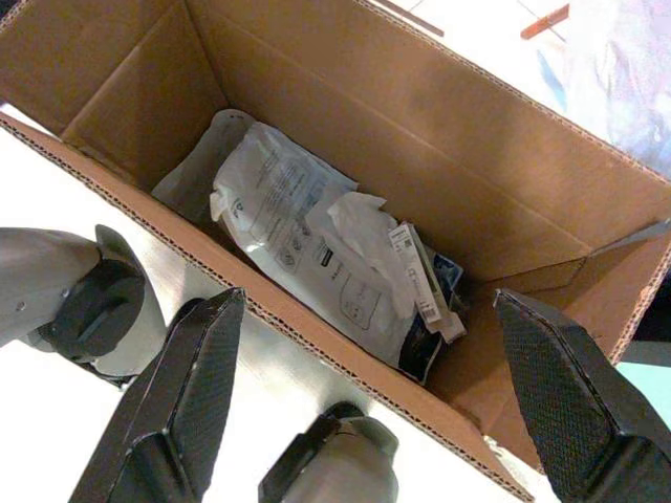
Are the camera and pixel (434, 480) separated by more than 400 mm?
(A) No
(B) Yes
B
Can you tell how far pixel (163, 182) is from the camera?
(A) 920 mm
(B) 535 mm
B
Which sits in front relative to the camera, pixel (532, 321) or pixel (421, 348)?
(A) pixel (421, 348)
(B) pixel (532, 321)
B
Could you estimate how far pixel (599, 366) is from the camera?
(A) 332 mm
(B) 37 mm
(C) 160 mm
(D) 77 mm
D
